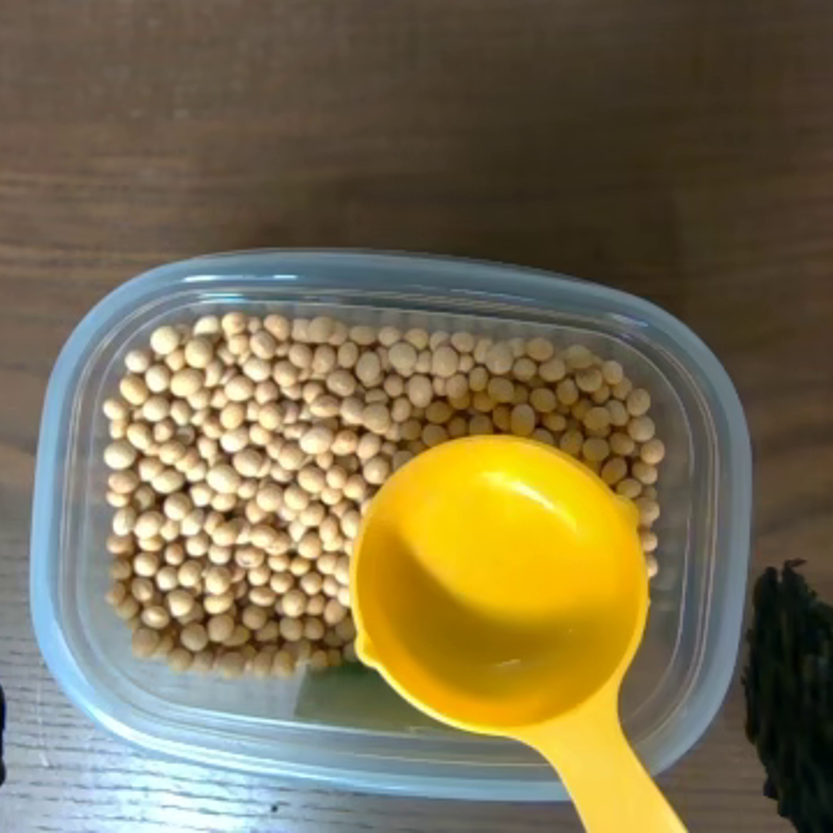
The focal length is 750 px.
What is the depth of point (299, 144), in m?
0.243
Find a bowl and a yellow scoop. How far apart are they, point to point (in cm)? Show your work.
Bowl: at (320, 727), depth ~ 17.6 cm
Yellow scoop: at (500, 570), depth ~ 17.6 cm
Difference across the image ~ 5.6 cm
Depth difference = 17.6 - 17.6 = 0.0 cm
Distance = sqrt(difference across the image**2 + depth difference**2) = sqrt(5.6**2 + 0.0**2) = 5.6 cm
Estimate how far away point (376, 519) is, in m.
0.173
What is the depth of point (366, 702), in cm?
18.4
